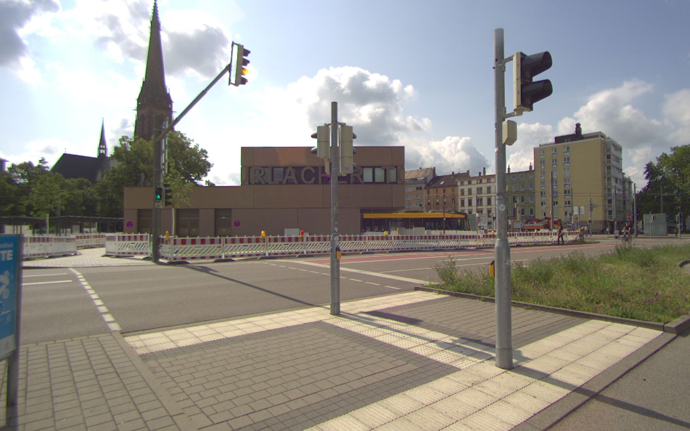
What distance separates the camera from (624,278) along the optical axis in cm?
829

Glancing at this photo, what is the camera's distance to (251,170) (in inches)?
1156

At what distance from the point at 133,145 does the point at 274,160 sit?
60.2m

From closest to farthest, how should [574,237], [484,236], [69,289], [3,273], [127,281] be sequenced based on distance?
[3,273]
[69,289]
[127,281]
[484,236]
[574,237]

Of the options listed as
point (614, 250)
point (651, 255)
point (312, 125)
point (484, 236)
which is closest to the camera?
point (312, 125)

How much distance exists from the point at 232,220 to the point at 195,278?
792 inches

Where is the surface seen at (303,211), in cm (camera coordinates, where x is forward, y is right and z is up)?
(2923, -326, 33)

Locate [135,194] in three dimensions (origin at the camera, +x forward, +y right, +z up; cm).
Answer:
(2947, -1628, 155)

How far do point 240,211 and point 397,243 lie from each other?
12.4 m

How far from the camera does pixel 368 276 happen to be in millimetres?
10622

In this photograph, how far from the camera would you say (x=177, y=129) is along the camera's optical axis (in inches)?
3044

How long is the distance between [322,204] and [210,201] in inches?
344

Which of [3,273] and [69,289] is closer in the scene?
[3,273]

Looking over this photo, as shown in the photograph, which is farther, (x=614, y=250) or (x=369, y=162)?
(x=369, y=162)

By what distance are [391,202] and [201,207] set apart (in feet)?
48.6

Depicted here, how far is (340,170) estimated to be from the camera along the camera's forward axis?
6437 millimetres

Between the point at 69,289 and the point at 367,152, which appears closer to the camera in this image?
the point at 69,289

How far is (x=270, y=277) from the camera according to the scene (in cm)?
1016

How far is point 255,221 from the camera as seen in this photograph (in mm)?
29274

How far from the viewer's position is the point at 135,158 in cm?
7680

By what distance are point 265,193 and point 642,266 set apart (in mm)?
23768

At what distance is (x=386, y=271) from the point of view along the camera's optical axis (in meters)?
11.6

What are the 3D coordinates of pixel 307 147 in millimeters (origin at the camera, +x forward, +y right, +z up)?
(29340, -2914, 5106)
